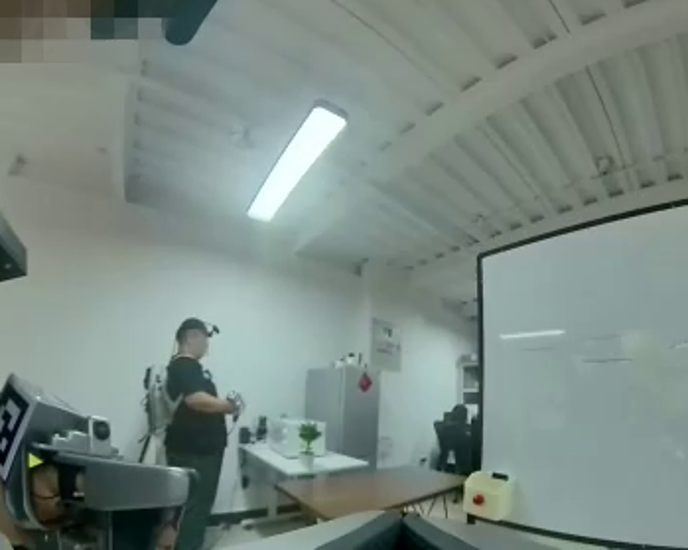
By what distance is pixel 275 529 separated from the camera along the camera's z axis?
249.8 cm

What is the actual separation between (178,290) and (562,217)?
4.444 metres

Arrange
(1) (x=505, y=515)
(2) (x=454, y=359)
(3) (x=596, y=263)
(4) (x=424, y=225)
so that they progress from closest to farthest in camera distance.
(1) (x=505, y=515), (3) (x=596, y=263), (4) (x=424, y=225), (2) (x=454, y=359)

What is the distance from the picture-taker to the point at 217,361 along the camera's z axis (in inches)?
127.26

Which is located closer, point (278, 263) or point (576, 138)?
point (576, 138)

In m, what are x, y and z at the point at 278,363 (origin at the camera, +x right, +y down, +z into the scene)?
(-0.825, 1.057, 3.586)

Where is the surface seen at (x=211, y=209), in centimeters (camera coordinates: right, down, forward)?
(-164.9, -85.0, 380.7)

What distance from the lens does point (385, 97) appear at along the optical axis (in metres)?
2.284

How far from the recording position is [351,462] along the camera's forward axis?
226.2 cm

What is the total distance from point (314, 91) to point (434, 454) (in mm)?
5152

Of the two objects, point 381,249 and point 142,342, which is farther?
point 381,249

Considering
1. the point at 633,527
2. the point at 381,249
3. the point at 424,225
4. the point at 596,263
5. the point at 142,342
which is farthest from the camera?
the point at 381,249

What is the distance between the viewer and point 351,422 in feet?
9.927

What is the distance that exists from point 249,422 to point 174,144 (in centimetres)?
301.7

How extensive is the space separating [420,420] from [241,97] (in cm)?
471.2

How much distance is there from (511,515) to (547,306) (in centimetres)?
77.3

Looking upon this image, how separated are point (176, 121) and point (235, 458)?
3444mm

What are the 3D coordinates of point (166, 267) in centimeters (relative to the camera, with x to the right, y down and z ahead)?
(-199.8, -16.1, 330.3)

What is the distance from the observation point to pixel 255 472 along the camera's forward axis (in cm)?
295.8

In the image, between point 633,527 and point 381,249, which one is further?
point 381,249

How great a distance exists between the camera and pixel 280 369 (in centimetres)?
357.3

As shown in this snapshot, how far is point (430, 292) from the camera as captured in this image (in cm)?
534.0

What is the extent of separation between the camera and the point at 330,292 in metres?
4.334
